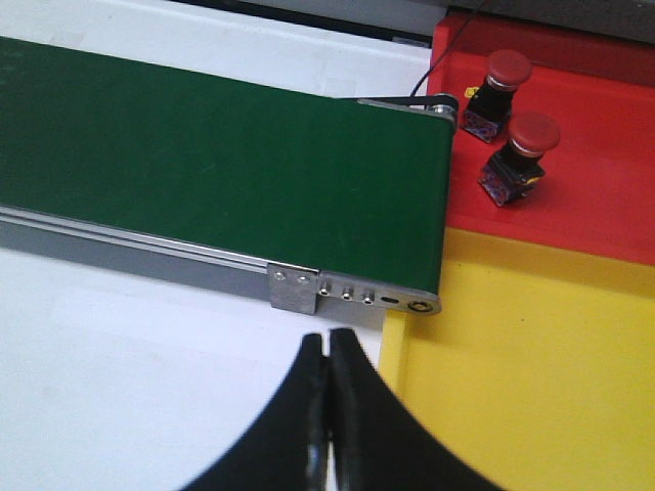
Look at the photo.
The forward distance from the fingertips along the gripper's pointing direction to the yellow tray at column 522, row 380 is 20.2 centimeters.
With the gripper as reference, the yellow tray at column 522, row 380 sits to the right.
